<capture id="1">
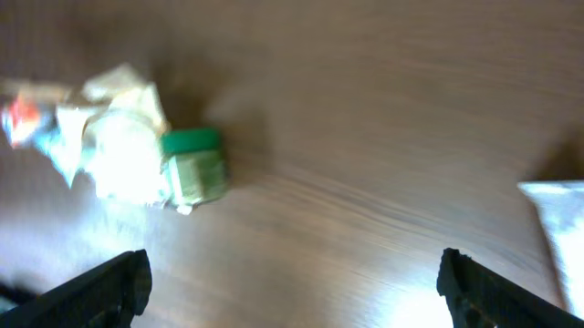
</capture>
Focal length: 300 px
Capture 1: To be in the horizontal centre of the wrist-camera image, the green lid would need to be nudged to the right.
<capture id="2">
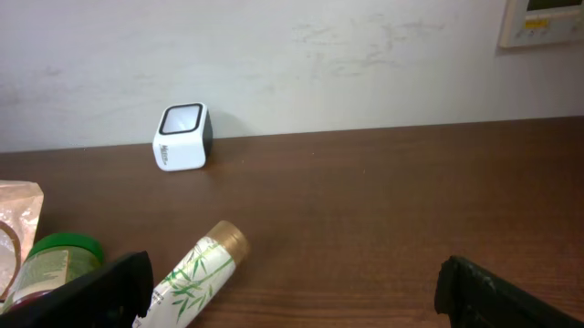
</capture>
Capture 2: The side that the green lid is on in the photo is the left.
